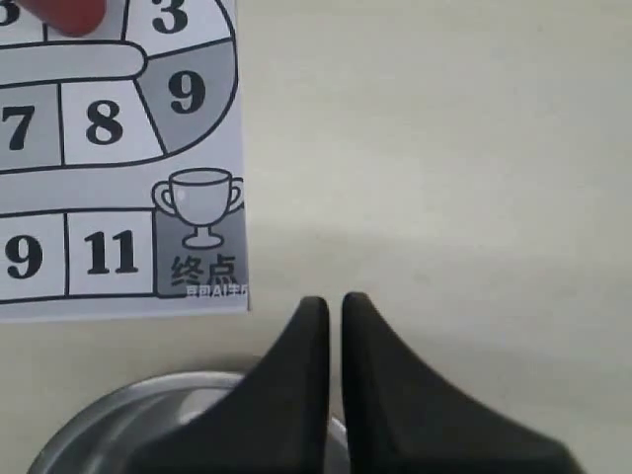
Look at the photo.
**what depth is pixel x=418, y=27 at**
~25.6 centimetres

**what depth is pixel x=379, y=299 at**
~25.6 centimetres

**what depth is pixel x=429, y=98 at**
~25.6 centimetres

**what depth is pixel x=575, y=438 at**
~25.2 centimetres

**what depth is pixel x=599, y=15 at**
~25.4 centimetres

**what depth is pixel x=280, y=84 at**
~25.8 centimetres

